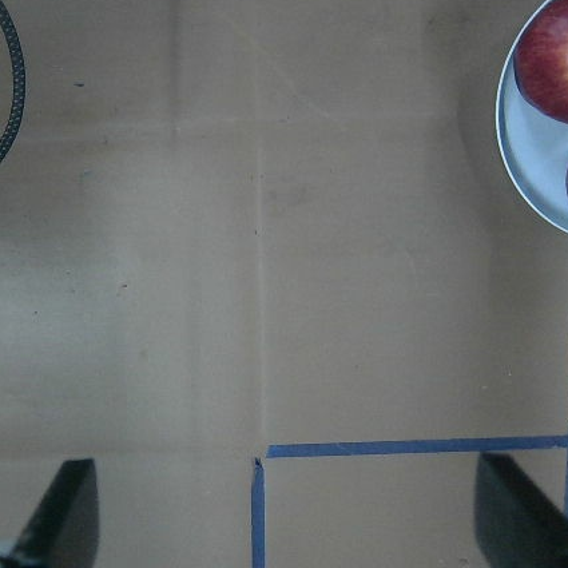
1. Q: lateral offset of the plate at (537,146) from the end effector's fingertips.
Right by 7.4 inches
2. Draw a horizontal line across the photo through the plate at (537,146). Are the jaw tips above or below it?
Below
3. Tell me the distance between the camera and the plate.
Roughly 16.4 inches
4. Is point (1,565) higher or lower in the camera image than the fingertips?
Lower
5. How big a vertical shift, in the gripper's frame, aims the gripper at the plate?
Up by 3.9 inches
